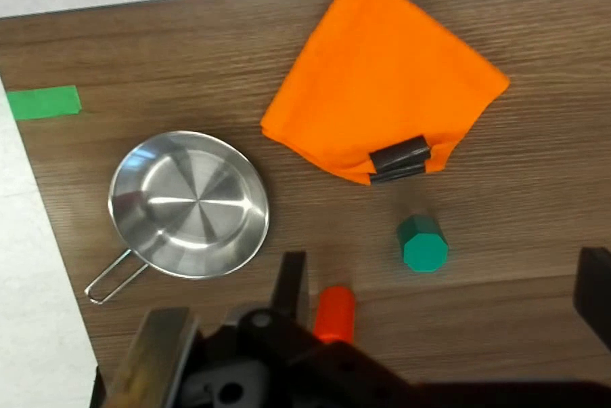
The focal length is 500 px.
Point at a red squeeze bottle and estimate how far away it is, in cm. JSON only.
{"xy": [335, 314], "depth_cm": 43.5}
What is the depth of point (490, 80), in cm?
40.7
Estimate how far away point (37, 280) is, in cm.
125.1
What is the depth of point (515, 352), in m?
0.515
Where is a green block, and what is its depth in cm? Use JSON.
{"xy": [419, 236], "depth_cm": 43.4}
